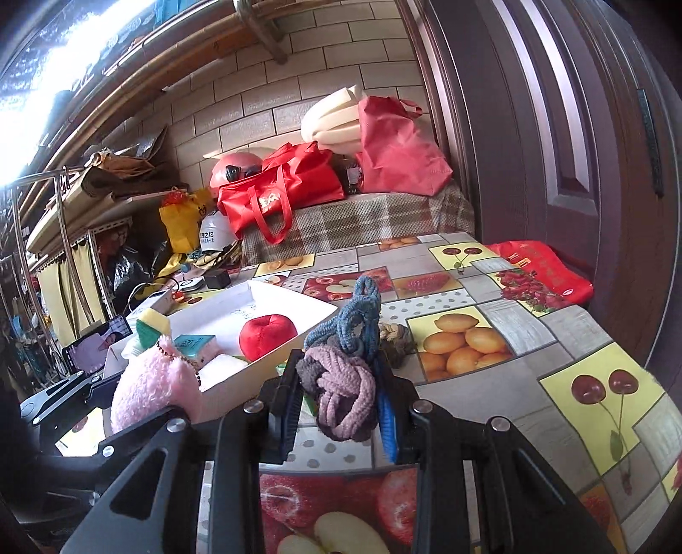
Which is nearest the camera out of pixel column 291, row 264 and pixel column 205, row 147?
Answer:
pixel column 291, row 264
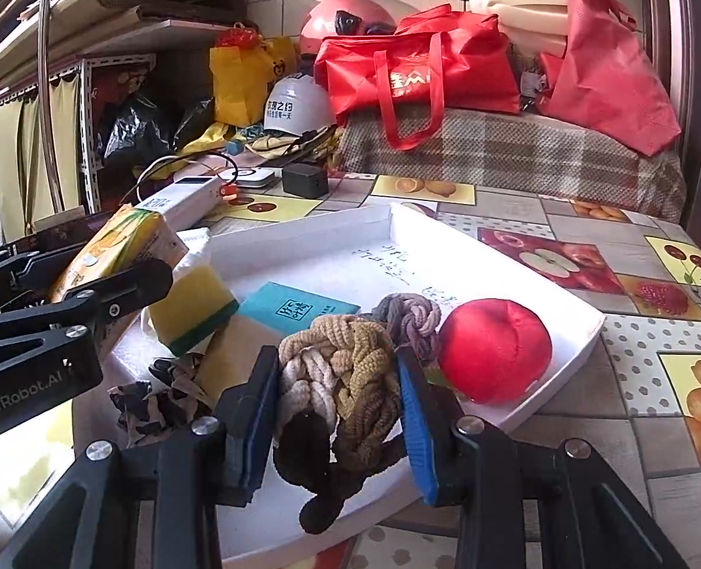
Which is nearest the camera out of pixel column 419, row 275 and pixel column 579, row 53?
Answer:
pixel column 419, row 275
